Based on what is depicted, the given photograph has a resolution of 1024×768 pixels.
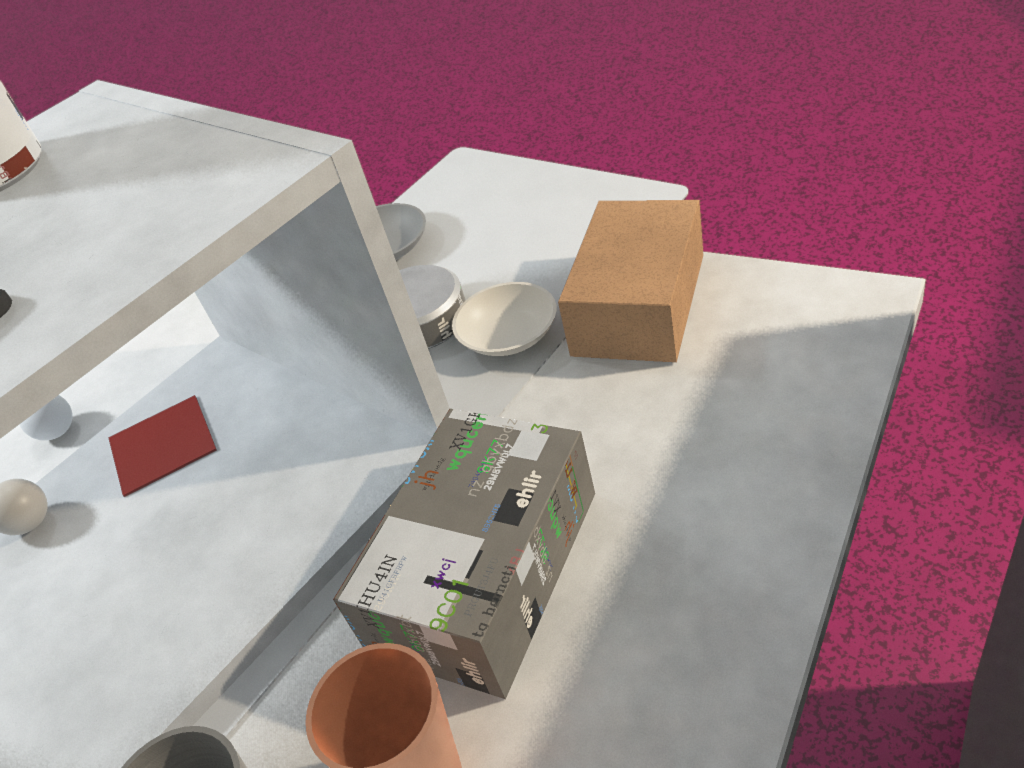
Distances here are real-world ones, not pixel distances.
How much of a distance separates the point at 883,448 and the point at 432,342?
86.6 centimetres

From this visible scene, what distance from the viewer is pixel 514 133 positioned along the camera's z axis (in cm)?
228.4

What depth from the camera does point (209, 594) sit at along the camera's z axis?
0.608 metres

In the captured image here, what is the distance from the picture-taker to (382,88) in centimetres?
264.7

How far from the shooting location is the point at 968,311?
4.961 ft

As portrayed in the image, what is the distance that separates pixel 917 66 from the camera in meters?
2.110

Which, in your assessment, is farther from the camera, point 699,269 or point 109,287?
point 699,269

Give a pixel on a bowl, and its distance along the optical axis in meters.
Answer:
[504,318], 0.776 meters

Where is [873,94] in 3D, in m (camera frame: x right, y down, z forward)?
(0.834, -0.668, 2.062)

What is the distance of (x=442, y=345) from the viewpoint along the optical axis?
0.773m

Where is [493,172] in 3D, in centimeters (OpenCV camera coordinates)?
(-2.0, -22.8, 96.4)

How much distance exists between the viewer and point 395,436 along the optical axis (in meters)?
0.681

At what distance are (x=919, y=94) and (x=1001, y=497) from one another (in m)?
1.149

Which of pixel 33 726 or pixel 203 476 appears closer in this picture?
pixel 33 726

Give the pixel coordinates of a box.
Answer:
(633, 280)

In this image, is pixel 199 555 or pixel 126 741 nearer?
pixel 126 741

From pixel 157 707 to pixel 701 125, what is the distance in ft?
6.199

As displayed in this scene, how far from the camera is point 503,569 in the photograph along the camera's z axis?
0.515 meters

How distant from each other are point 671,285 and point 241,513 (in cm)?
36.1
